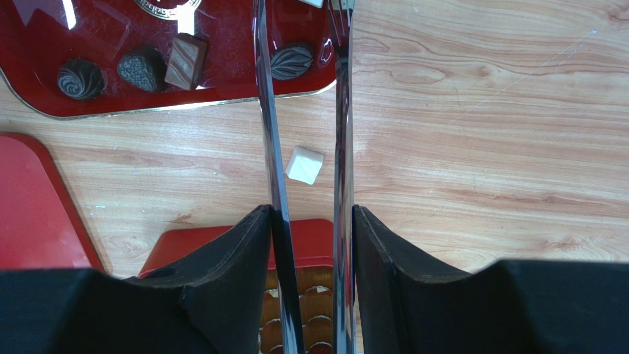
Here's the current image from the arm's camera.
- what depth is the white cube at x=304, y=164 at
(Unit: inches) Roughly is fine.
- 11in
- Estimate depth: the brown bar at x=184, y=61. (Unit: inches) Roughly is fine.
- 9in
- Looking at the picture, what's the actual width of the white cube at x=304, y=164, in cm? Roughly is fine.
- 3cm
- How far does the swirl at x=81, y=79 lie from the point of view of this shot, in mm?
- 222mm
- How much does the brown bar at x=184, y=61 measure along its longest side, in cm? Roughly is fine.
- 4cm
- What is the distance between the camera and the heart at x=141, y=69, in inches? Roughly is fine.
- 9in
